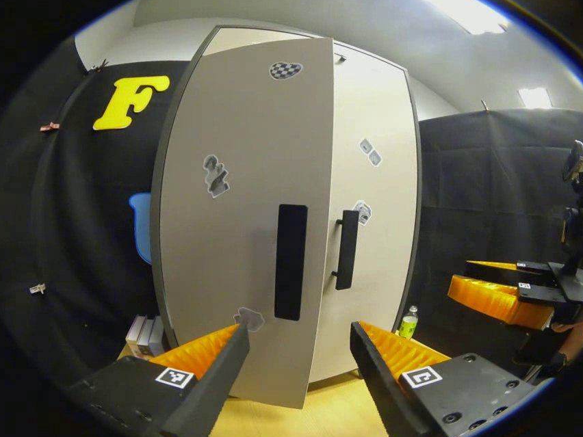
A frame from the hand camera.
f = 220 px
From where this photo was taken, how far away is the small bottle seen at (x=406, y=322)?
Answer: 63.1 centimeters
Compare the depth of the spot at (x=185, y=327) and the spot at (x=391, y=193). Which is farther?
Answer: the spot at (x=391, y=193)
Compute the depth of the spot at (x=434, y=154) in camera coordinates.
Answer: 109.4 centimeters
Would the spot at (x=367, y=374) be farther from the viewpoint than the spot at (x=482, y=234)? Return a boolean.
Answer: false
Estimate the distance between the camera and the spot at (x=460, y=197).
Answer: 91.7 centimeters
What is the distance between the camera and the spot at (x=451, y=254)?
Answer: 89.8 centimeters
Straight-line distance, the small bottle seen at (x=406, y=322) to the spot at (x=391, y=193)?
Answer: 57.8 centimeters
